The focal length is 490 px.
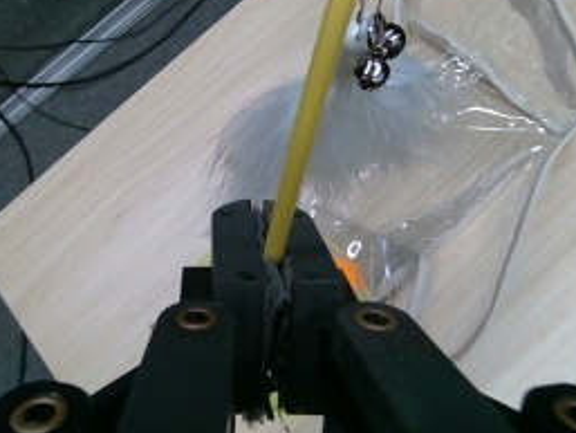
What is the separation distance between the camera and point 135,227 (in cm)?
49.7

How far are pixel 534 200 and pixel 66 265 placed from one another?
465 millimetres

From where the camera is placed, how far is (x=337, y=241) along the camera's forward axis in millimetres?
484

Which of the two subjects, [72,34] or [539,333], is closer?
[539,333]

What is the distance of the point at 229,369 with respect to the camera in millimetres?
64

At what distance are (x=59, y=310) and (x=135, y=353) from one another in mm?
96

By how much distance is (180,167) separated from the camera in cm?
51.0

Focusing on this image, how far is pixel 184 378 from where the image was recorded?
6.1cm

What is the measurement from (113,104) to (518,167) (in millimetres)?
1011

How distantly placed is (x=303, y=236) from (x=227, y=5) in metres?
1.29

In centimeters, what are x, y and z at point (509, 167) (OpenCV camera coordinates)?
(20.8, -4.7, 49.8)

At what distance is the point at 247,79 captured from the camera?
0.53 metres

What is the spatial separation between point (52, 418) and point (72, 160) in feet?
1.69

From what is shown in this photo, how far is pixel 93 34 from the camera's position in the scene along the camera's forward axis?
1265mm

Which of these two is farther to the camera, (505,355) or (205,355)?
(505,355)

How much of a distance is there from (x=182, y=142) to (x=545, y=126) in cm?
35.7

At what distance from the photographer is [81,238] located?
1.628 feet

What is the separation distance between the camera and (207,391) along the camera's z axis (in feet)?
0.19

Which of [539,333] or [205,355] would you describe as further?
[539,333]

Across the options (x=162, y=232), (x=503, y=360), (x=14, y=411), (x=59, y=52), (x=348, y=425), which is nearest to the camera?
(x=14, y=411)

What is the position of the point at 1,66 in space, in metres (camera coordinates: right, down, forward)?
(-0.805, -0.425, 1.256)

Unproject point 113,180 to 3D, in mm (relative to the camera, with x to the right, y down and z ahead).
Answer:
(-191, -39, 510)

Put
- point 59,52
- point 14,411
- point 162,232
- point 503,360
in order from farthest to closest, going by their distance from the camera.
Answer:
point 59,52 > point 162,232 > point 503,360 > point 14,411
